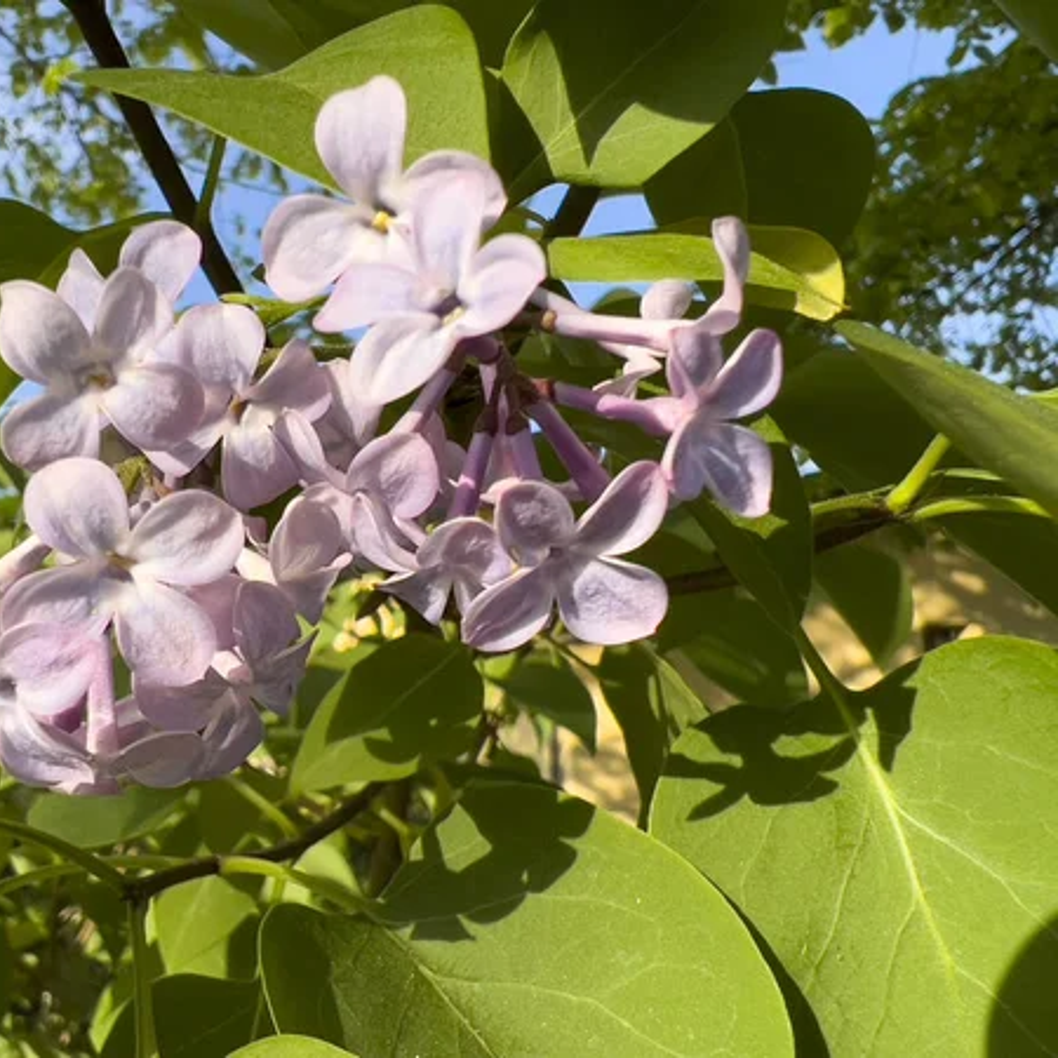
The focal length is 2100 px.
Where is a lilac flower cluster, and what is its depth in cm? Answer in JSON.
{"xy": [316, 445], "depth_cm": 18.9}
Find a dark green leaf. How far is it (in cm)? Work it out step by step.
Position in the image: (774, 165)
Edge pixels: (647, 186), (875, 149)
Apparent size = sqrt((875 - 647)**2 + (186 - 149)**2) = 231 px
Real size ~ 2.9 cm
Distance from the camera = focal length * real size / apparent size = 2100 * 2.9 / 231 = 26.4 cm
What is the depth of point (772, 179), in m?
0.268
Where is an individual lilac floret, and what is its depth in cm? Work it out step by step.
Position in the image: (370, 189)
Edge pixels: (271, 288), (405, 97)
Apparent size = sqrt((405 - 271)**2 + (288 - 97)**2) = 233 px
Real size ~ 2.1 cm
Distance from the camera = focal length * real size / apparent size = 2100 * 2.1 / 233 = 18.9 cm
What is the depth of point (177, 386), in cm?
18.9
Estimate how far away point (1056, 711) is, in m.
0.205
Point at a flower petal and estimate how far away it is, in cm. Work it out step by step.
Position in the image: (363, 137)
Edge pixels: (358, 203), (372, 78)
Apparent size = sqrt((372 - 358)**2 + (203 - 78)**2) = 126 px
Real size ~ 1.1 cm
Distance from the camera = focal length * real size / apparent size = 2100 * 1.1 / 126 = 18.3 cm
